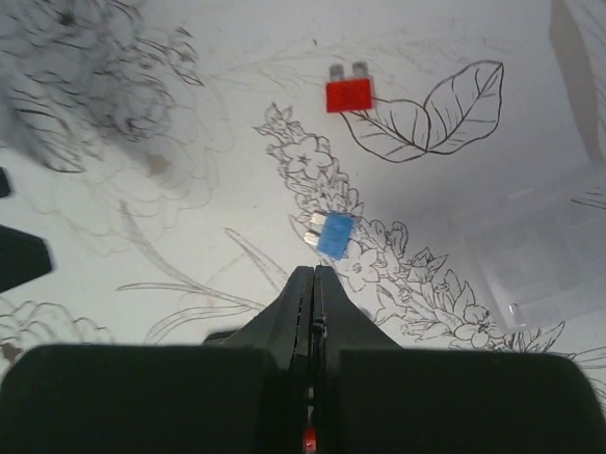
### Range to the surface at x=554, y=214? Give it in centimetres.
16.2

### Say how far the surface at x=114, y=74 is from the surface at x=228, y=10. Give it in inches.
2.4

